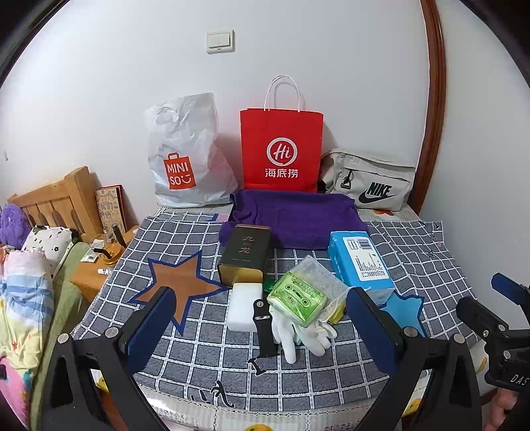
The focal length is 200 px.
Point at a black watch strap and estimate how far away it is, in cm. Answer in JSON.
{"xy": [265, 332], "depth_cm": 26.7}
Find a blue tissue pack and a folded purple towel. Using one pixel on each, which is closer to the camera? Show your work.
Blue tissue pack: pixel (359, 262), depth ≈ 34.0 cm
Folded purple towel: pixel (291, 215), depth ≈ 55.3 cm
Comparison: 34.0 < 55.3
Closer: blue tissue pack
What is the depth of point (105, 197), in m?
0.71
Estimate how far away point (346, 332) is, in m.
0.29
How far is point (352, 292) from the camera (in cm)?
10.3
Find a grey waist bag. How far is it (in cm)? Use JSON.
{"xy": [371, 181], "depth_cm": 55.5}
